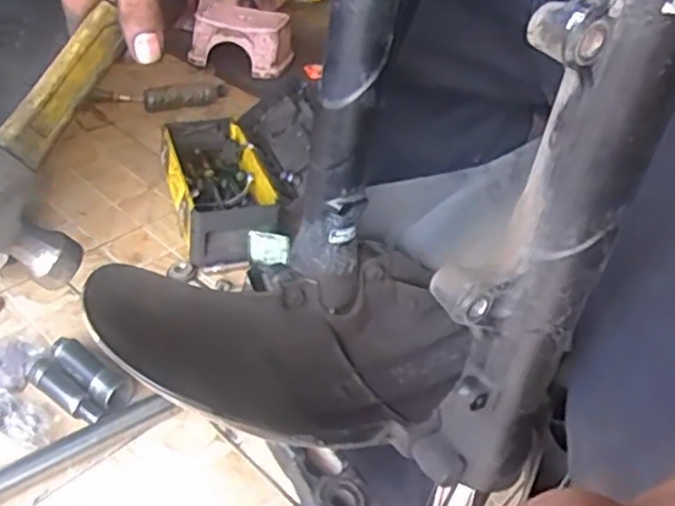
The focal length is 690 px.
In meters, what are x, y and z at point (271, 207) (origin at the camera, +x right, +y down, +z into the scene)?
(-0.127, -0.086, 1.275)

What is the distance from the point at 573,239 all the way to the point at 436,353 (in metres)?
0.230

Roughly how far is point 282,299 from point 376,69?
167 millimetres

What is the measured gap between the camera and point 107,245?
4.205 feet

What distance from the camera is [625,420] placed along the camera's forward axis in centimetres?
35.1

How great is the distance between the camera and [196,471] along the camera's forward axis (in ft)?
3.125

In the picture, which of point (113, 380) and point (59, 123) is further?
point (113, 380)

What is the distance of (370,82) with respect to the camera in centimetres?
41.3

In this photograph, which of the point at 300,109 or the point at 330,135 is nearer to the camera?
the point at 330,135

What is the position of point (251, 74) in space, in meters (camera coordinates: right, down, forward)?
(-0.243, -0.502, 1.873)

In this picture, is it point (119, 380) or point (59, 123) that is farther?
point (119, 380)

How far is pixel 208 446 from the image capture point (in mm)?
984

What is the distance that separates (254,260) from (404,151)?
676mm

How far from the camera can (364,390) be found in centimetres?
48.8

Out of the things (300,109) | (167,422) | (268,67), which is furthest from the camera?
(268,67)

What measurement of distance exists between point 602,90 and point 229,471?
2.653ft

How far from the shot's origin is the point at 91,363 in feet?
3.303

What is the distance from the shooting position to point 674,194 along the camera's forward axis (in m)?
0.357

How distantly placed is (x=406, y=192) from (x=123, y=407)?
0.603 metres

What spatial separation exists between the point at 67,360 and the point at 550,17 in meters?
0.922

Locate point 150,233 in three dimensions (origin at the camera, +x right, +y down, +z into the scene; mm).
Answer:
(-373, -39, 1321)

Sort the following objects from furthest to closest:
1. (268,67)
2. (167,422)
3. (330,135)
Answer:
(268,67), (167,422), (330,135)

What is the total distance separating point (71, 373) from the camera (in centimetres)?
99.4
